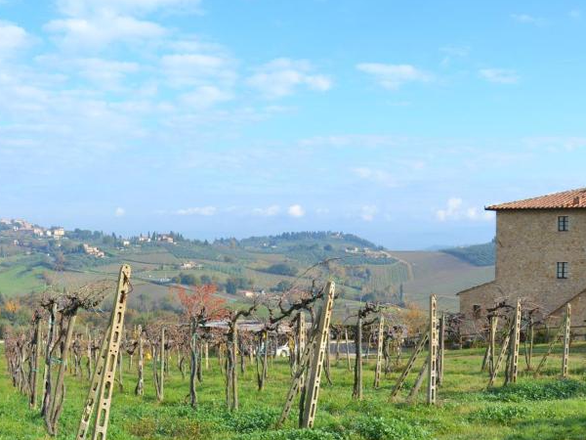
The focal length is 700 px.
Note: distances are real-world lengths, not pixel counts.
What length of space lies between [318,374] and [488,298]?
37.3 m

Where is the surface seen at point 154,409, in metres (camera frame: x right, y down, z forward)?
(-4.01, 5.48, 19.83)

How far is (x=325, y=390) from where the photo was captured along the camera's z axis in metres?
24.4

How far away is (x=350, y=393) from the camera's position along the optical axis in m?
23.5

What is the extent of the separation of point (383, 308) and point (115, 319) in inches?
531

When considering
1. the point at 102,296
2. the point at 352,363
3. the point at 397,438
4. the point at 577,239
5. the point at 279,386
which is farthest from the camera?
the point at 577,239

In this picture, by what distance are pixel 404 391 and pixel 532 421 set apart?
31.0ft

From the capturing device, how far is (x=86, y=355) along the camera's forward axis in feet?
147

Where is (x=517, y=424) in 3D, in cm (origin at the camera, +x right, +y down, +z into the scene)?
(471, 431, 1461)

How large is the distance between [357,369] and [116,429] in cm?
840

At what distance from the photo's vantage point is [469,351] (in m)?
41.4

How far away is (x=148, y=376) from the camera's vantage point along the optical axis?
42.3 meters

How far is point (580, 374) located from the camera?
24.5m

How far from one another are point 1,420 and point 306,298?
882 cm

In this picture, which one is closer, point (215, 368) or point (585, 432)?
point (585, 432)

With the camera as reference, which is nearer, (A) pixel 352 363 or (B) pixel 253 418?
(B) pixel 253 418

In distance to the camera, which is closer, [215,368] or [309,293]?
[309,293]

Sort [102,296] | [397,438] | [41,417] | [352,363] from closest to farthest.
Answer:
[397,438]
[102,296]
[41,417]
[352,363]

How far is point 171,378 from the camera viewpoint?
36.8m

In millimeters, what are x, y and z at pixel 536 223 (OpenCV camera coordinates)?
(16553, 285, 48094)

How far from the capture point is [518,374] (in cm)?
2625

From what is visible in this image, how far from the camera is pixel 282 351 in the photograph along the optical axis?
2528 inches

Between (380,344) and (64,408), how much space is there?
11552mm
